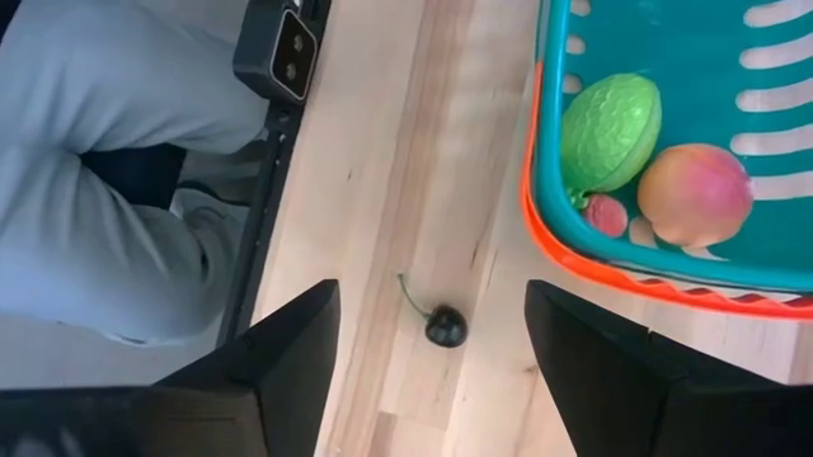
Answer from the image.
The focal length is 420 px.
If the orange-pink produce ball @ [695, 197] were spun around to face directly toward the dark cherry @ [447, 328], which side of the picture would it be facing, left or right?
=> left
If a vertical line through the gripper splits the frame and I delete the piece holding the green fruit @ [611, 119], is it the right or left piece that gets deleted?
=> right
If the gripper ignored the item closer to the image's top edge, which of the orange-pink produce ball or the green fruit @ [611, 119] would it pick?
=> the orange-pink produce ball
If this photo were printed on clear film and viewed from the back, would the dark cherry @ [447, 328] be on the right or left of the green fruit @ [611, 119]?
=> right
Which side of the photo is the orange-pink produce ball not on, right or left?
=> left
